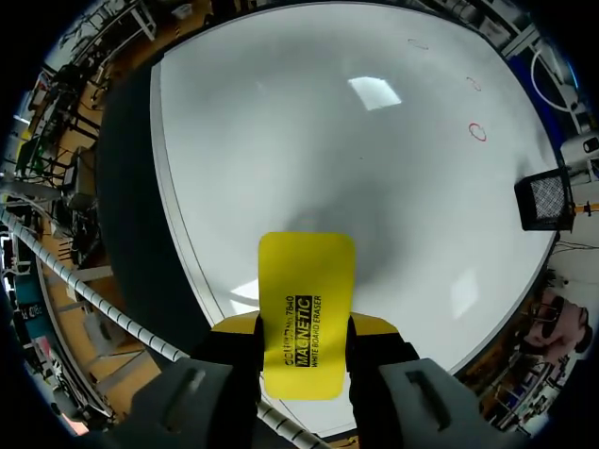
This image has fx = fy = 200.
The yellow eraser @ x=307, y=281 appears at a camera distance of 9.0 centimetres.
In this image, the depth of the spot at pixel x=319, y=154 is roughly 15.4 centimetres.
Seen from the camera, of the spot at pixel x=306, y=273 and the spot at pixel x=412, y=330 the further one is the spot at pixel x=412, y=330.
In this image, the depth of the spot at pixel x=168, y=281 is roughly 15.1 centimetres.
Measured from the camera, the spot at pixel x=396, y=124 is 15.5 centimetres away.
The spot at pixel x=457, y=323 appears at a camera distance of 14.4 centimetres.
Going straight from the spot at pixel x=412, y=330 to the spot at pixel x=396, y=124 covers 19.5 centimetres.
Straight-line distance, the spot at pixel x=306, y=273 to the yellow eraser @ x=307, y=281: 0.4 centimetres.
